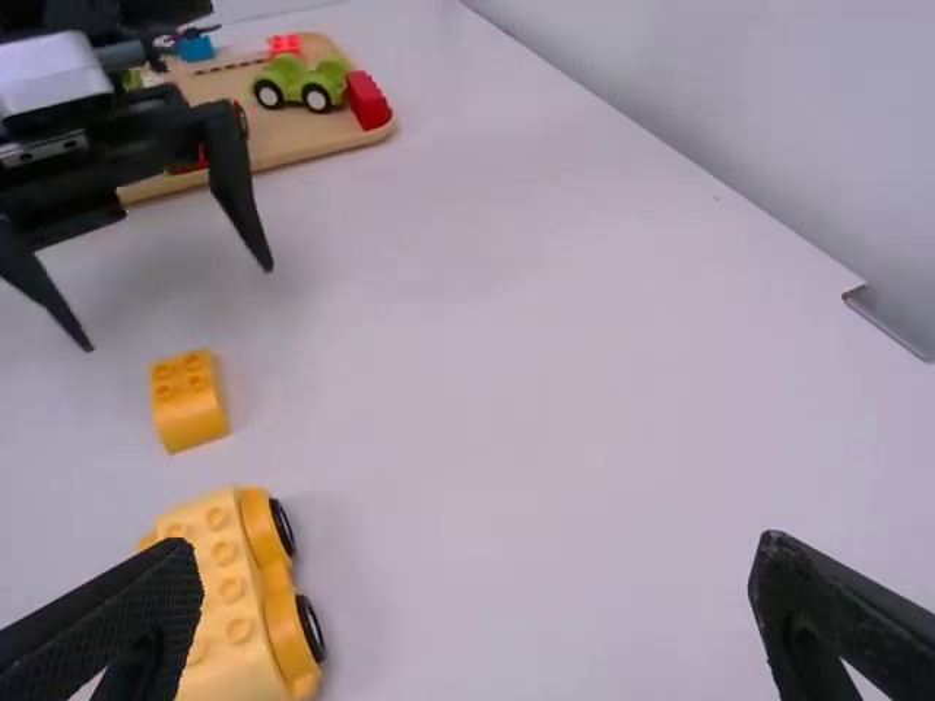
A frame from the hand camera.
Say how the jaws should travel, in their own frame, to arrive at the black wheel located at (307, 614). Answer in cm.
left by 6.4, down by 11.5, forward by 8.6
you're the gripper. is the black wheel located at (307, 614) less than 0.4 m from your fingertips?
yep
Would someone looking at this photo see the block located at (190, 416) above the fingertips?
yep
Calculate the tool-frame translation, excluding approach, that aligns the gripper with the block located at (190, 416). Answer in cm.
left by 14.5, down by 8.3
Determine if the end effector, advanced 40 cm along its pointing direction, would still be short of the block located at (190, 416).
nope
